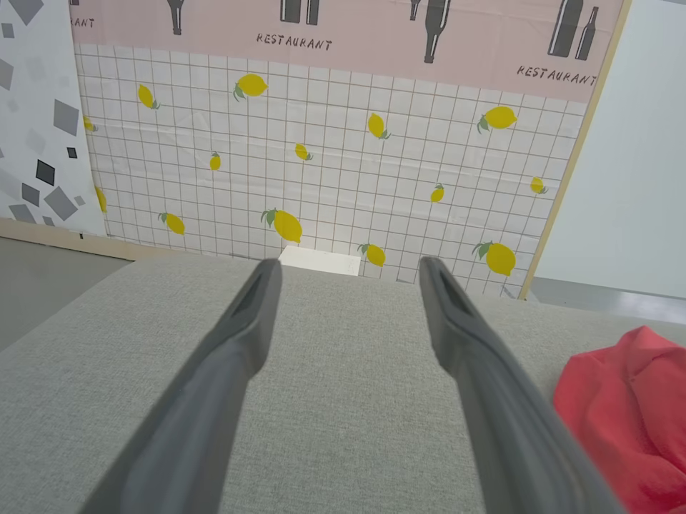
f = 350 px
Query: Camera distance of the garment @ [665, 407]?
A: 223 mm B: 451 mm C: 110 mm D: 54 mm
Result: A: 223 mm
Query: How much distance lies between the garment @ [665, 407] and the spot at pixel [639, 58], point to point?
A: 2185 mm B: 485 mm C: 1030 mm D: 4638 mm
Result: C: 1030 mm
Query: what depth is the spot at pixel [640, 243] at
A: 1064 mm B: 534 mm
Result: A: 1064 mm
